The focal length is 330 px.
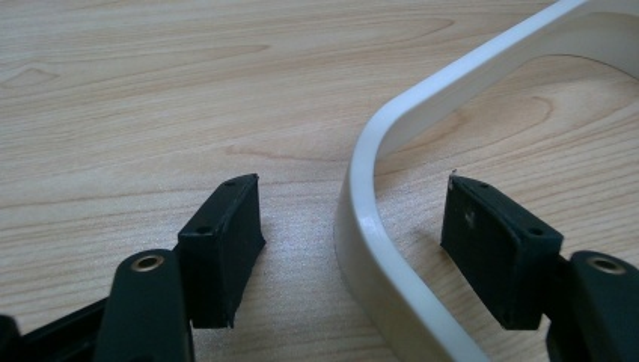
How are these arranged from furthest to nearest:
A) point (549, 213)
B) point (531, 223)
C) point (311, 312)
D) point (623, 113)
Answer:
point (623, 113) → point (549, 213) → point (311, 312) → point (531, 223)

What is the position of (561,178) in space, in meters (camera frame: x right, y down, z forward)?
(0.092, -0.001, 0.124)

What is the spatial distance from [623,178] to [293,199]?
12.6 cm

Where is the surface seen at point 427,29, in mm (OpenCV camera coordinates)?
(55, -79, 168)

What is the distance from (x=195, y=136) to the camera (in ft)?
0.42

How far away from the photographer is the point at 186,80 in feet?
0.47

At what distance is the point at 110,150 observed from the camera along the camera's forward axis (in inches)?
4.80

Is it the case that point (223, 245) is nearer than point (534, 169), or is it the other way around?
point (223, 245)

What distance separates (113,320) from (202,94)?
108 millimetres

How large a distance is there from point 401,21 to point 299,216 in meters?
0.12

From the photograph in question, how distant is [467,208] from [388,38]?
0.375ft

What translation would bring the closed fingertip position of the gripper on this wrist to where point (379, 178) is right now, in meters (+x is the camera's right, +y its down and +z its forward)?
(0.012, -0.009, 0.007)

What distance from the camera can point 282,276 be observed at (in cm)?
10.1

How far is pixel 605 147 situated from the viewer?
0.13 m

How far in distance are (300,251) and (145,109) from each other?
0.09 m

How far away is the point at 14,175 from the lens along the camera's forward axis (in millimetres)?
115

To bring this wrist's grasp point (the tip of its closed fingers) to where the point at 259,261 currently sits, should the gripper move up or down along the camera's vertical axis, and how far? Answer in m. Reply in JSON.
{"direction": "down", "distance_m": 0.018}

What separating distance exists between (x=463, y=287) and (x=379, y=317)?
0.04 metres

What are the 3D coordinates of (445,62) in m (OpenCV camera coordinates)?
(0.060, -0.057, 0.155)

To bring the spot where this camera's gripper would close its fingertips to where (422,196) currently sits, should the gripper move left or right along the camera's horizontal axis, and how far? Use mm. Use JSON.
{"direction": "right", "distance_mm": 27}

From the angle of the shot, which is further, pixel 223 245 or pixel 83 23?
pixel 83 23

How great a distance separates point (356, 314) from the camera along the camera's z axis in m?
0.10

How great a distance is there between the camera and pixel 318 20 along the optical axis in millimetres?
168

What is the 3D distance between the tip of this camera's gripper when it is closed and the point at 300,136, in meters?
0.03

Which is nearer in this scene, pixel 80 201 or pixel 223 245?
pixel 223 245

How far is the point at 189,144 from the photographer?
125 millimetres

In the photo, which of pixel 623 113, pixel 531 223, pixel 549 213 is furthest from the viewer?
pixel 623 113
